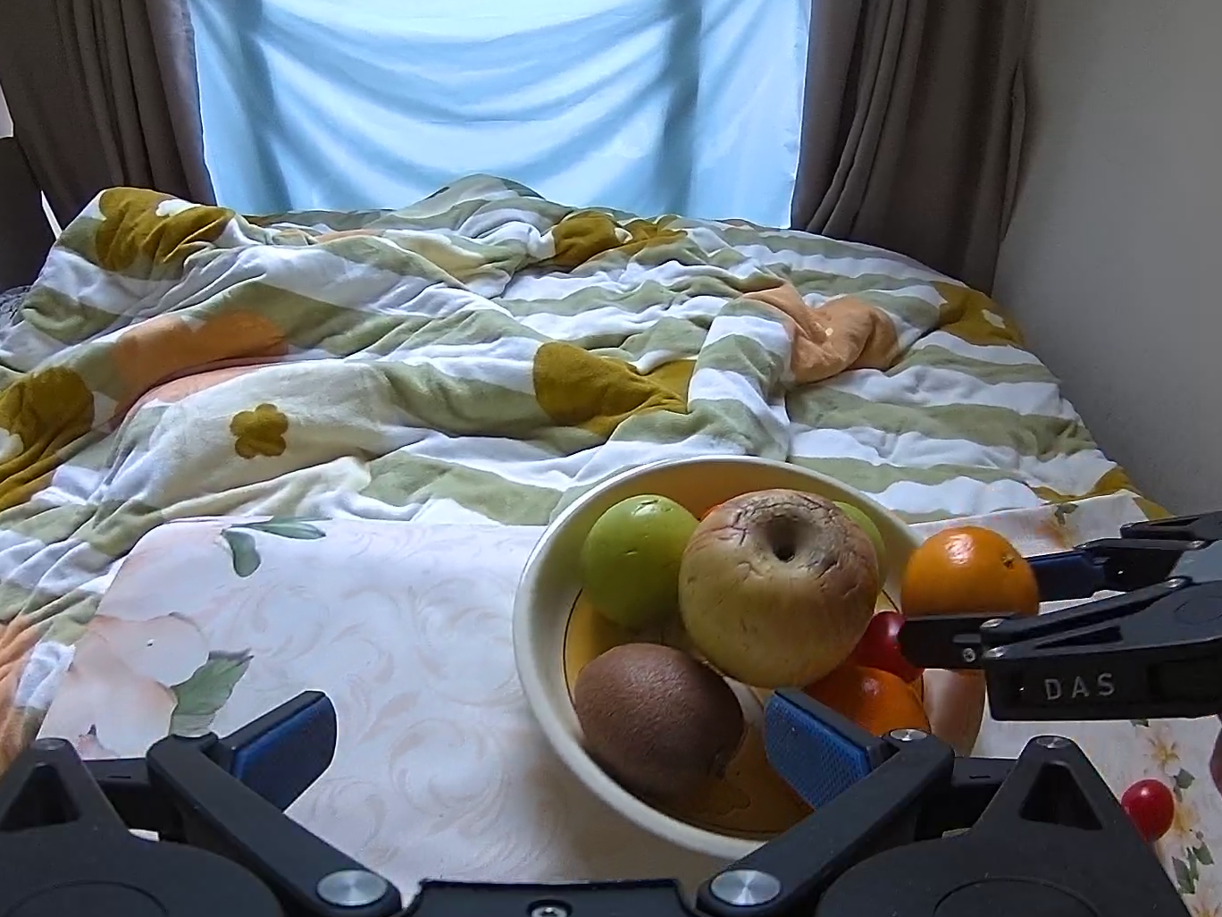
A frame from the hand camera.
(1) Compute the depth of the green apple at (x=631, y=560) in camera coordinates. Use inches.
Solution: 10.0in.
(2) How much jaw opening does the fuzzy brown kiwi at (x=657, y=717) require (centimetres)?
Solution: 6.1cm.
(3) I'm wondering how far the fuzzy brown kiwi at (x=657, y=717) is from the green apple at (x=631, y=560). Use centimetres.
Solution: 6.6cm.
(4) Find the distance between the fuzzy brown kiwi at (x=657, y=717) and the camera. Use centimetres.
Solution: 21.1cm.
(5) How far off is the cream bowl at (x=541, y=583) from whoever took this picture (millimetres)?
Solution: 267mm.
